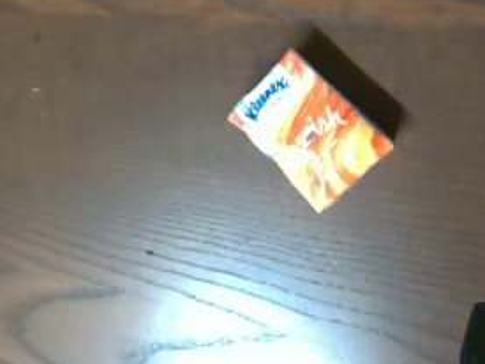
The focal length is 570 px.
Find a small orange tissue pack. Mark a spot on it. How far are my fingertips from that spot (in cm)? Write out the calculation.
Where the fingertips would meet: pixel (161, 360), depth ~ 9.5 cm
Small orange tissue pack: pixel (298, 119), depth ~ 29.5 cm
Ahead = object depth - fingertip depth = 29.5 - 9.5 = 20.0 cm
Right of the fingertips ~ 7.1 cm
Down from the fingertips ~ -5.0 cm
Total distance = sqrt(ahead**2 + right**2 + down**2) = sqrt(20.0**2 + 7.1**2 + (-5.0)**2) = 21.8 cm
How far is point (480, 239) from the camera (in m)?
0.297
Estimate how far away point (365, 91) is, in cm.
31.3
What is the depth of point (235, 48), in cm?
33.9
